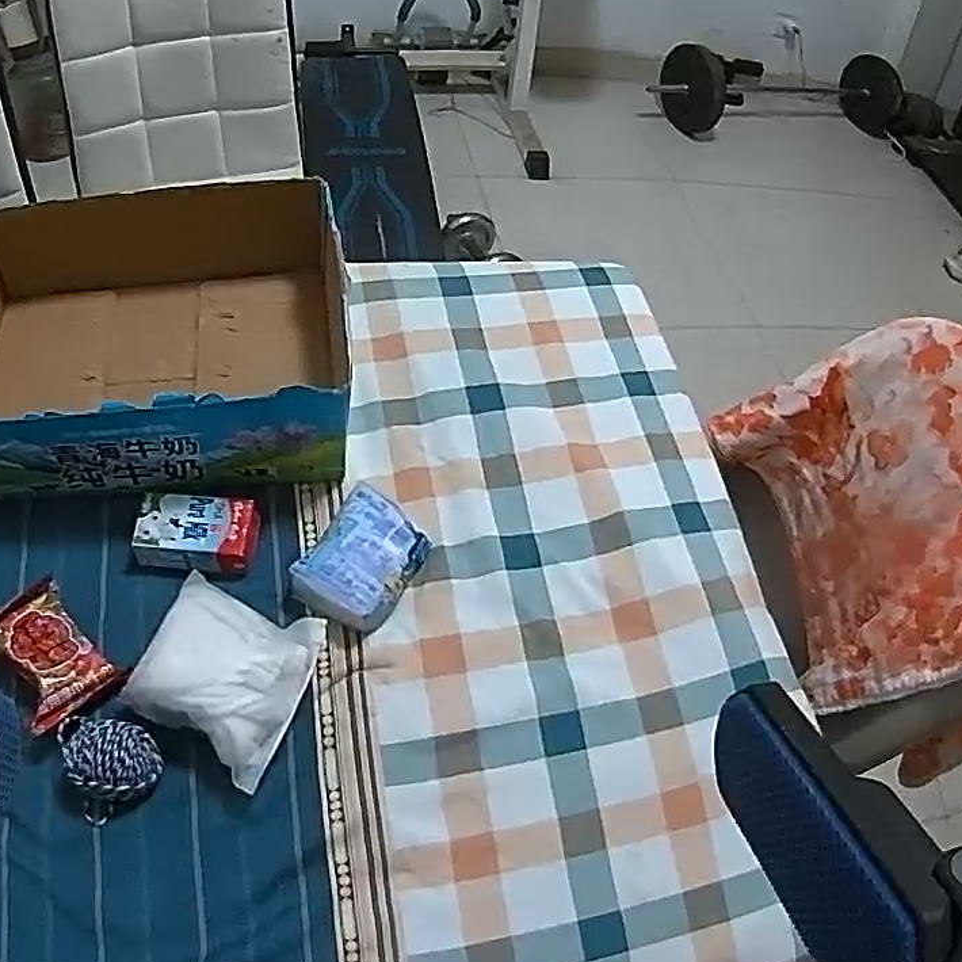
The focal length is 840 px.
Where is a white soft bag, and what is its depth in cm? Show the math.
Position in the image: (225, 682)
Edges: (153, 636), (294, 714)
Apparent span = sqrt((294 - 153)^2 + (714 - 636)^2) = 161 px
Physical span ≈ 10.6 cm
Distance = focal length * physical span / apparent span = 840 * 10.6 / 161 = 55.3 cm
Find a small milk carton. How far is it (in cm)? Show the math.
Position in the image: (198, 535)
Edges: (134, 527), (259, 538)
Apparent span = sqrt((259 - 134)^2 + (538 - 527)^2) = 125 px
Physical span ≈ 9.5 cm
Distance = focal length * physical span / apparent span = 840 * 9.5 / 125 = 63.8 cm
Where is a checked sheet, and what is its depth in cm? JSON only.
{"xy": [537, 478], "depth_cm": 66.6}
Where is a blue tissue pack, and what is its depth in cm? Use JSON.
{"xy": [361, 573], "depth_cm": 57.9}
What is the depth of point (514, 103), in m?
2.244
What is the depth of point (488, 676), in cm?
56.9
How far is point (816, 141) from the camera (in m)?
2.381
